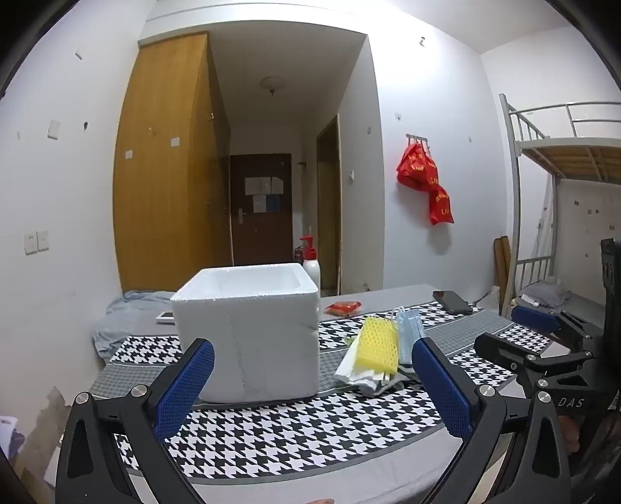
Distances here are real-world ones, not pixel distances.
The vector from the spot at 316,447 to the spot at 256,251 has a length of 3.937 metres.
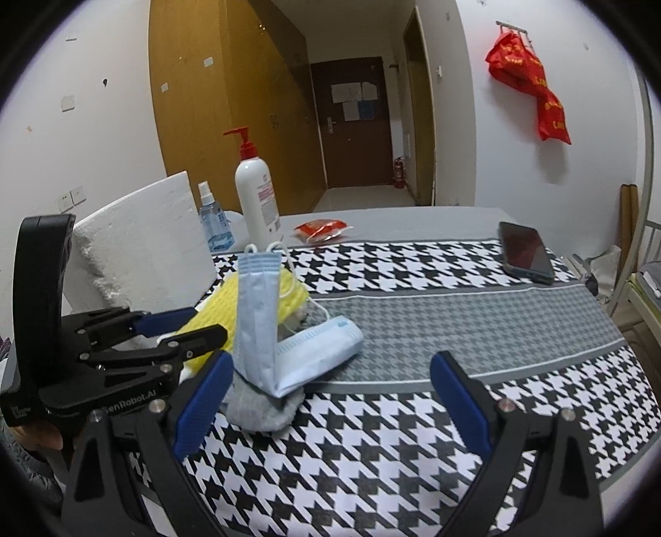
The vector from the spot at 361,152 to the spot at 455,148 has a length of 2.444 metres.
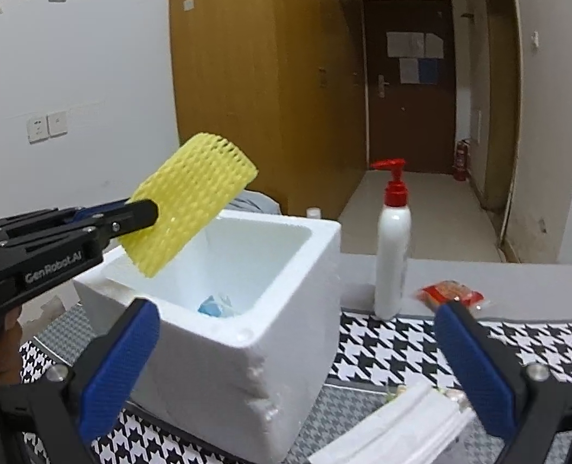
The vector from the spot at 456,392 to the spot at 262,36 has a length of 1.446 metres.
